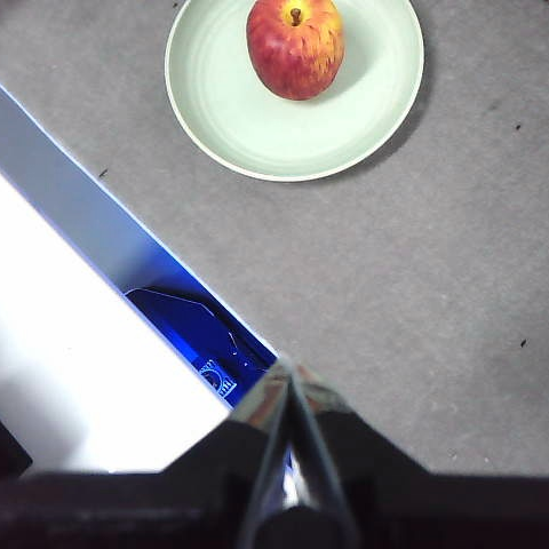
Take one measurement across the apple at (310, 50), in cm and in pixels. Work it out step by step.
True size ≈ 6.9 cm
Endpoints: (248, 50), (344, 50)
Apparent size = 344 - 248 = 96 px
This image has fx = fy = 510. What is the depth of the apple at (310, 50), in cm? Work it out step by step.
Distance from the camera = focal length · true size / apparent size = 510 · 6.9 / 96 = 36.7 cm
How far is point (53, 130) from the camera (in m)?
0.429
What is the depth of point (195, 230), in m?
0.406
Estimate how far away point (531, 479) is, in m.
0.059
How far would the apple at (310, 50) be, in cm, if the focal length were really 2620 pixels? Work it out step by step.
Distance from the camera = focal length · true size / apparent size = 2620 · 6.9 / 96 = 188.3 cm
